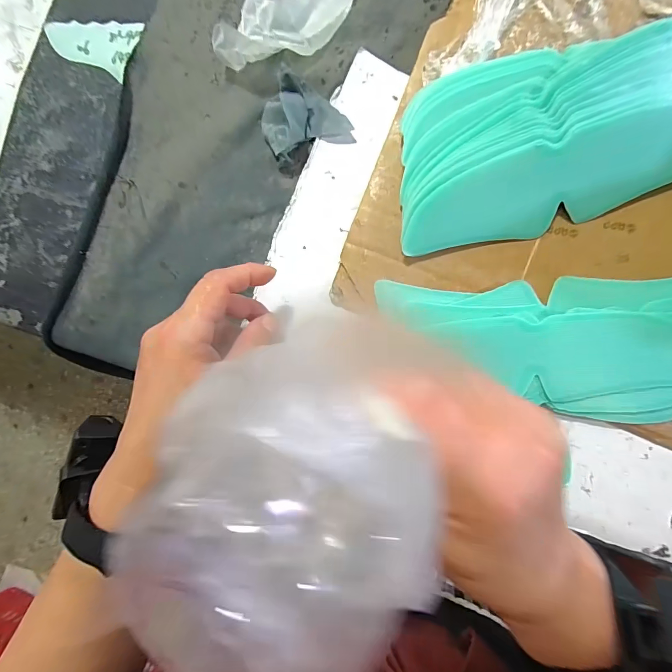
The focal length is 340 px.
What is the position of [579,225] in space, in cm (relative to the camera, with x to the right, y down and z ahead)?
(18.9, -8.6, 26.3)

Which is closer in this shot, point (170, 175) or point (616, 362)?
point (616, 362)

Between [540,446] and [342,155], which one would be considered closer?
[540,446]

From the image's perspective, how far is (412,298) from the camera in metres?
0.267

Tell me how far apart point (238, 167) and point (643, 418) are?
0.377 metres

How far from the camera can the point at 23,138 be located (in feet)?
0.994

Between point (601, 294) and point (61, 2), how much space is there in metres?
0.508

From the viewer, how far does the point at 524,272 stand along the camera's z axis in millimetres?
268

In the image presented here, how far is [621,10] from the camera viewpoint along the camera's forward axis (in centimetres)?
26.5

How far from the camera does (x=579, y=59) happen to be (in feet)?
0.765

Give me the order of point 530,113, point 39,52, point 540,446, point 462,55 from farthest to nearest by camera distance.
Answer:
point 39,52, point 462,55, point 530,113, point 540,446

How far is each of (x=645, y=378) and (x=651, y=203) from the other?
0.134m

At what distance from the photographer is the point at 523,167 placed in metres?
0.242

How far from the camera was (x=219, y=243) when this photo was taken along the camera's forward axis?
0.292 m

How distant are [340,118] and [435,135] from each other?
8.1 cm

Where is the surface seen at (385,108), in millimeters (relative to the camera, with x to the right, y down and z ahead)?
(41, -190, 287)

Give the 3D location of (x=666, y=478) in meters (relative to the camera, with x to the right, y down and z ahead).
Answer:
(0.258, 0.111, 0.260)

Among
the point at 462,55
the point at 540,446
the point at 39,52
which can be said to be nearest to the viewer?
the point at 540,446

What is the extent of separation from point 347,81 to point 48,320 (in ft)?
1.057

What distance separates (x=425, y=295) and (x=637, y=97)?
192 millimetres

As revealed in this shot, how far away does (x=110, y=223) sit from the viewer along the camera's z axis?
11.56 inches

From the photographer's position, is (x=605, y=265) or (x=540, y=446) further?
(x=605, y=265)

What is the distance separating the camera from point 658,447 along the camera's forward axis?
259 mm
